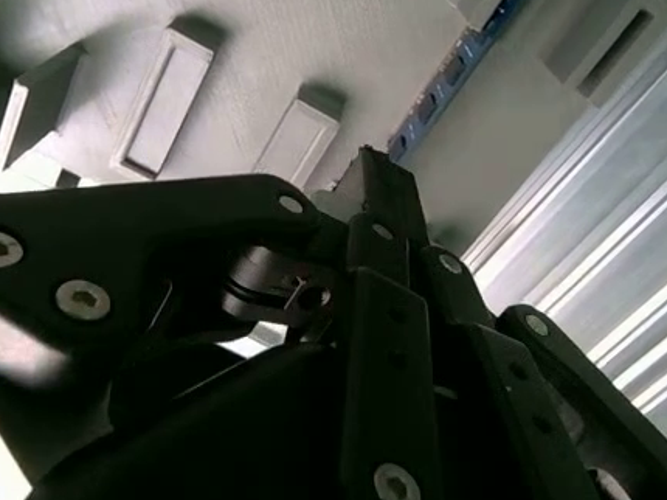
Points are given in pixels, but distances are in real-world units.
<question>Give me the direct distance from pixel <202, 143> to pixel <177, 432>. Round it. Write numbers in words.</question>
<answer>seventeen centimetres</answer>
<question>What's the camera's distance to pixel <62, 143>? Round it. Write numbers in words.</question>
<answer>twenty-three centimetres</answer>
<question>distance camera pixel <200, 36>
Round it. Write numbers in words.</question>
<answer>twenty centimetres</answer>
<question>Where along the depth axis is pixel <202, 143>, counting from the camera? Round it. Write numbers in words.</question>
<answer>twenty-three centimetres</answer>
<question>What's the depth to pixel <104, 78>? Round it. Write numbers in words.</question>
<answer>twenty-one centimetres</answer>
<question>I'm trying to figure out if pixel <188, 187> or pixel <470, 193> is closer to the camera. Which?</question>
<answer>pixel <188, 187></answer>
